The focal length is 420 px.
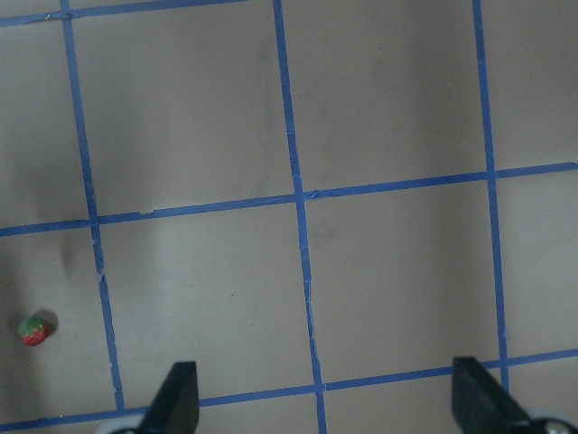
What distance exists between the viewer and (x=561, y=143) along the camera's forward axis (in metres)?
0.509

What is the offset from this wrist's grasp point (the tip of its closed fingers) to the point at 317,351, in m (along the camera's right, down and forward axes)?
(0.021, 0.105, 0.356)

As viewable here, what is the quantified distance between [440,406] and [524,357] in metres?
0.123

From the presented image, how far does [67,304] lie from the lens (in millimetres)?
497

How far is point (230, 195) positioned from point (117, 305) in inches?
7.40

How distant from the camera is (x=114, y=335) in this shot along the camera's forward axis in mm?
502

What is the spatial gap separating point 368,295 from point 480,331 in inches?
5.86

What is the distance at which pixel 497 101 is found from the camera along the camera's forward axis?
0.502m

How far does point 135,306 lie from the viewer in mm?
501

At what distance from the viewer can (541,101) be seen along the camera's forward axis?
1.655ft

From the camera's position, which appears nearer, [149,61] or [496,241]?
[149,61]

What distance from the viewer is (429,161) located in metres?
0.505

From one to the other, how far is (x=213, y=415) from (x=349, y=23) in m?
0.499

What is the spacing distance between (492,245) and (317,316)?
0.233 metres

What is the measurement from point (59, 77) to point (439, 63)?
1.451ft

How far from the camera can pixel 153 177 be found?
1.613ft

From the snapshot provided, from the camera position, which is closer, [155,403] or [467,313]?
[155,403]

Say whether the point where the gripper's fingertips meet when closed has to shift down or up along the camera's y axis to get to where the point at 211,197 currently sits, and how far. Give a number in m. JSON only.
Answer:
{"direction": "up", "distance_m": 0.083}

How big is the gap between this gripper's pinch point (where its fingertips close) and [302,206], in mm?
349

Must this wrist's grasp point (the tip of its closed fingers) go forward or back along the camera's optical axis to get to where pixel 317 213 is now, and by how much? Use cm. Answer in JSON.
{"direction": "forward", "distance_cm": 34.3}

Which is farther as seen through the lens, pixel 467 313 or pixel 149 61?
pixel 467 313

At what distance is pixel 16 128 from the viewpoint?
48.0cm

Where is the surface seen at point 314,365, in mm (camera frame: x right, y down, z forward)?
(30, 181, 517)

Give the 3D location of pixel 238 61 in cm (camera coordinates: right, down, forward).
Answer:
(-6.0, -18.3, 48.6)

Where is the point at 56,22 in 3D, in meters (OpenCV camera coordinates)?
(-0.266, -0.223, 0.474)

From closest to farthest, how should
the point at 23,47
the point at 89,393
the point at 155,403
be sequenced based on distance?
1. the point at 155,403
2. the point at 23,47
3. the point at 89,393

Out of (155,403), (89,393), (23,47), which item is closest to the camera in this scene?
(155,403)
